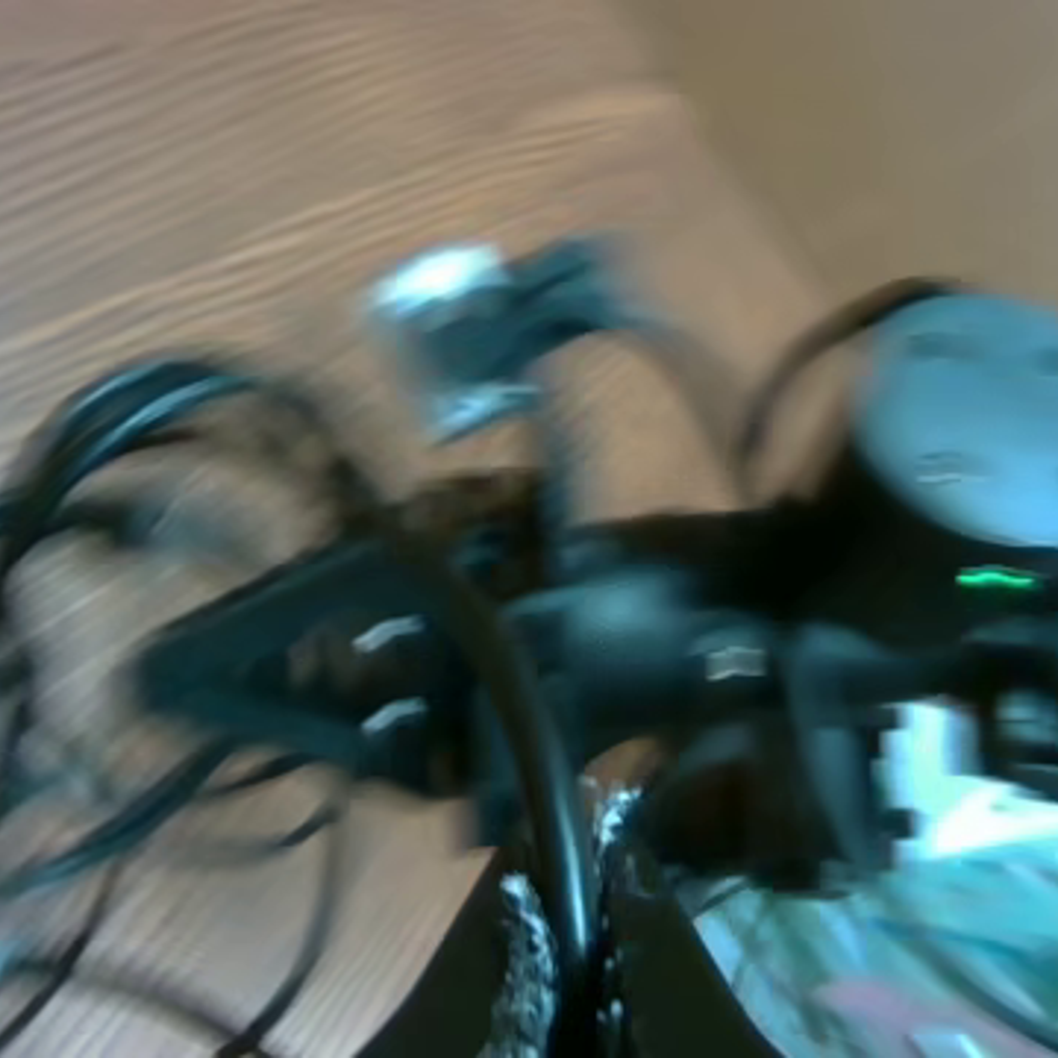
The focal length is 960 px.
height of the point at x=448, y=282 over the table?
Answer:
0.277 meters
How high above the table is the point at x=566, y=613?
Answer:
0.265 meters
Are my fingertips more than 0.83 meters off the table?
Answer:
no
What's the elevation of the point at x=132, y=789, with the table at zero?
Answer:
0.000 meters
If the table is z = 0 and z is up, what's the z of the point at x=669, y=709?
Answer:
0.270 meters
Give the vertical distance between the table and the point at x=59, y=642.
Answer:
0.000 meters
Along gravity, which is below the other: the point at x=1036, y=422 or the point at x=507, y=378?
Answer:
the point at x=507, y=378
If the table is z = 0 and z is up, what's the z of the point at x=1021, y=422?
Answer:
0.356 meters
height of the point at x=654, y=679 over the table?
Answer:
0.271 meters
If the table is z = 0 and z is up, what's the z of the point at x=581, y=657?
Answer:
0.264 meters
